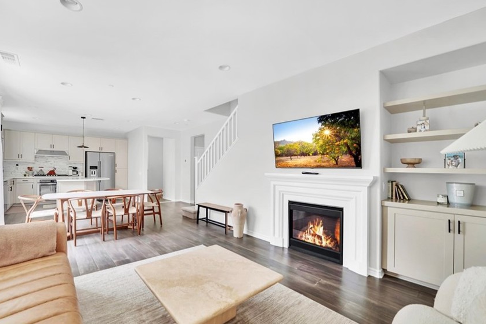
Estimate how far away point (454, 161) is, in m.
2.342
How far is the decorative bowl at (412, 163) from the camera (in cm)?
248.4
